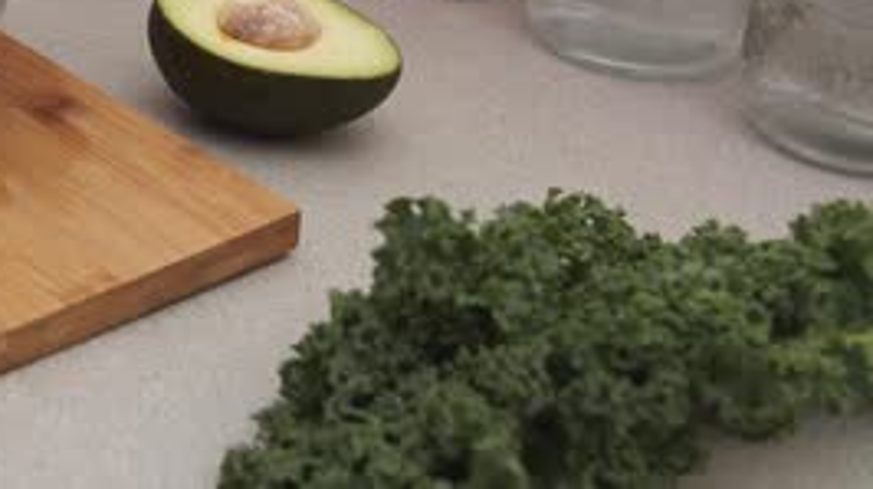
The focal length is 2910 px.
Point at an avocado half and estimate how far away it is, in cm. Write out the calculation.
Position in the image: (267, 54)
Edge pixels: (149, 24), (395, 83)
Size in pixels = √((395 − 149)² + (83 − 24)²) = 253 px
Real size ≈ 9.2 cm
Depth = focal length × real size / size in pixels = 2910 × 9.2 / 253 = 105.8 cm
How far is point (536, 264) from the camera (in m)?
0.889
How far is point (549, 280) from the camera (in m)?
0.890
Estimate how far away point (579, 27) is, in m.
1.153
